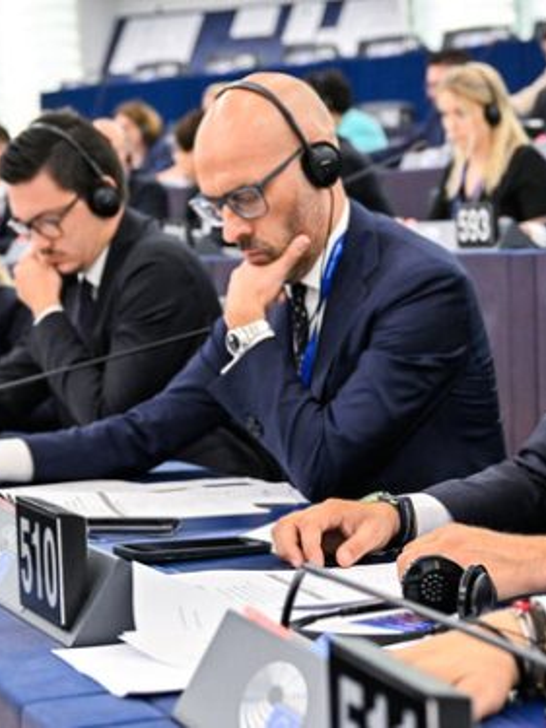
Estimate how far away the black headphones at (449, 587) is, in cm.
149.1
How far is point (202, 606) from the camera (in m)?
1.521
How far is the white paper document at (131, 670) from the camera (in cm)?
142.5
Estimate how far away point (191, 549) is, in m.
1.937
